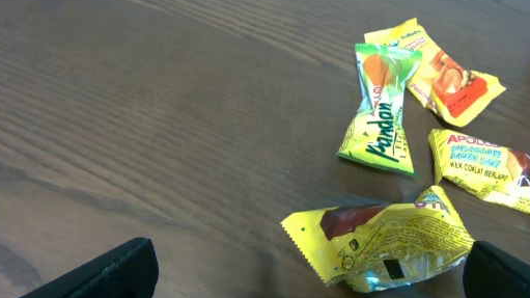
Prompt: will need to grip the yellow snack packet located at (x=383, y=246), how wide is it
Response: 4.6 cm.

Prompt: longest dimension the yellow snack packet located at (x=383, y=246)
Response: 9.1 cm.

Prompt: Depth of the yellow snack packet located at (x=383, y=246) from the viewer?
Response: 18.2 cm.

